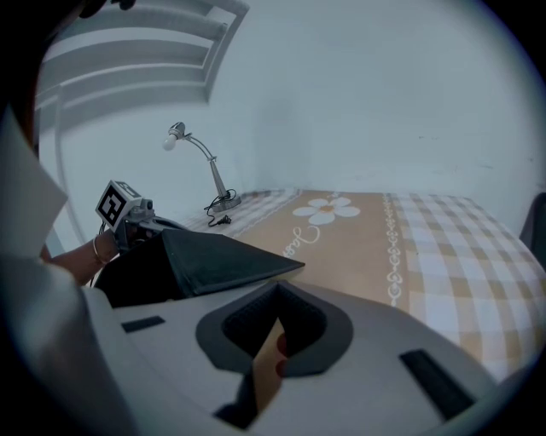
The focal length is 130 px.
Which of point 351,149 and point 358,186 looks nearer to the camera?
point 351,149

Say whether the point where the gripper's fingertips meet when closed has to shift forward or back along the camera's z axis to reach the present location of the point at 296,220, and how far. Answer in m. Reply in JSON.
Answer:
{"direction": "forward", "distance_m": 0.206}

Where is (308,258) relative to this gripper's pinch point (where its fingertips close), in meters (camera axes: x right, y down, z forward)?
(0.055, 0.009, 0.080)

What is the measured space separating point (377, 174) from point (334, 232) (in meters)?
0.308

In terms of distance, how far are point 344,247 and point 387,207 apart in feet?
0.659

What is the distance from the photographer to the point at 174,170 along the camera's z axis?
59.6 cm

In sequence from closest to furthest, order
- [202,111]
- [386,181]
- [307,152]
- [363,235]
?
[363,235] → [386,181] → [307,152] → [202,111]

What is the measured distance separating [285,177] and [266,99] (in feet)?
1.220

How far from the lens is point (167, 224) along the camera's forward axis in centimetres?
22.2

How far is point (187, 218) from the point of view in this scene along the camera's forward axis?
62.6 centimetres

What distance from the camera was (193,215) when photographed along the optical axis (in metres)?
0.637

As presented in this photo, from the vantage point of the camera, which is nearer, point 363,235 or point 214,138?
point 363,235

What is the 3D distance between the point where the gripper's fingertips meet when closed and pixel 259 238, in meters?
0.172

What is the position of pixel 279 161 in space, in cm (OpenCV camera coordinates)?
(1.2, -25.9, 55.8)

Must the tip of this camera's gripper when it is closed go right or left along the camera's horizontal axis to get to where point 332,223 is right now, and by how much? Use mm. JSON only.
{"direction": "right", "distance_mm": 126}

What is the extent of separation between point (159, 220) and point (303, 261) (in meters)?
0.286

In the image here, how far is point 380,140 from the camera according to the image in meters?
0.297

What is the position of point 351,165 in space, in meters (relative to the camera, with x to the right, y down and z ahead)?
(0.259, -0.182, 0.392)

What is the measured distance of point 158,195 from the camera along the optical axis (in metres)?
0.547

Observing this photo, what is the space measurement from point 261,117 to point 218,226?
1.705ft

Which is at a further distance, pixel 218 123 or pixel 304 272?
pixel 218 123

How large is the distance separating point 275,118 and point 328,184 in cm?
36.0

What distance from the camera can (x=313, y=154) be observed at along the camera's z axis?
1.489 feet

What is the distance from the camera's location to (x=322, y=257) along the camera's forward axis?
0.596 ft

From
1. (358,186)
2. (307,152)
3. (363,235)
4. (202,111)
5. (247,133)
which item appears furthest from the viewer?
(202,111)

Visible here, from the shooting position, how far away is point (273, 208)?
1.451 feet

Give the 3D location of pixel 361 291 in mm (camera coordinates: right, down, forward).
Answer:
(94, 82, 115)
